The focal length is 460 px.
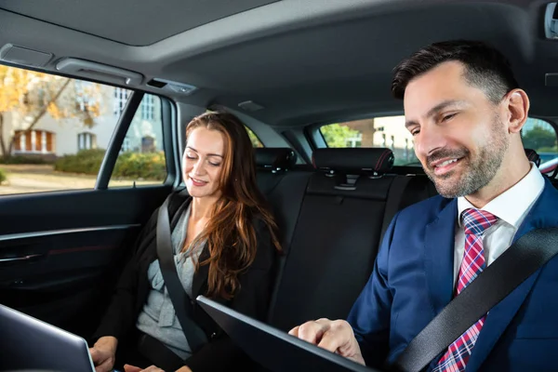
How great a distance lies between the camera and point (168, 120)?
9.25 feet

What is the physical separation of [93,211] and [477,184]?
190 cm

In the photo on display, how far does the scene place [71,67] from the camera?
199 centimetres

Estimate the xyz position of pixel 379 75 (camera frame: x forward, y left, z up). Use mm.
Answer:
(2301, -509, 556)

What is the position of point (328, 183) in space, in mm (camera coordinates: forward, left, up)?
(2182, -238, 11)

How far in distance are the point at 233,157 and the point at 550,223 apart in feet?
4.03

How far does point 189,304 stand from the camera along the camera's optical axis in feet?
5.87

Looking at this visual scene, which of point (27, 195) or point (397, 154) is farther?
point (397, 154)

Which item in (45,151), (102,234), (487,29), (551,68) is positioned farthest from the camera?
(45,151)

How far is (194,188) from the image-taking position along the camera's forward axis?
6.28ft

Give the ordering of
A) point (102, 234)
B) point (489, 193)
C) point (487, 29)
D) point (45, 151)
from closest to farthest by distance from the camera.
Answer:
point (489, 193) → point (487, 29) → point (102, 234) → point (45, 151)

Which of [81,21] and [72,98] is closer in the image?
[81,21]

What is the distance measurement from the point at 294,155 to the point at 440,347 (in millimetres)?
1605

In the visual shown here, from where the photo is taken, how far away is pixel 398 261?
1308 mm

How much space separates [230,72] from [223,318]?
1.68 meters

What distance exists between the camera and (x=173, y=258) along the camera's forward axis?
1855 mm

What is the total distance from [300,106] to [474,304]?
2060 millimetres

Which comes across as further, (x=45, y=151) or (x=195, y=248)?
(x=45, y=151)

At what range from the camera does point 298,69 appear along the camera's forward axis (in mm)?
2225

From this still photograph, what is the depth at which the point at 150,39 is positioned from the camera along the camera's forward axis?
196 centimetres

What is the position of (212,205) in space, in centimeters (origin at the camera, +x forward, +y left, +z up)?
(198, 29, -8)

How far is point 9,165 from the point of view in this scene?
2.46 metres

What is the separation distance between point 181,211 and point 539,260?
1479mm
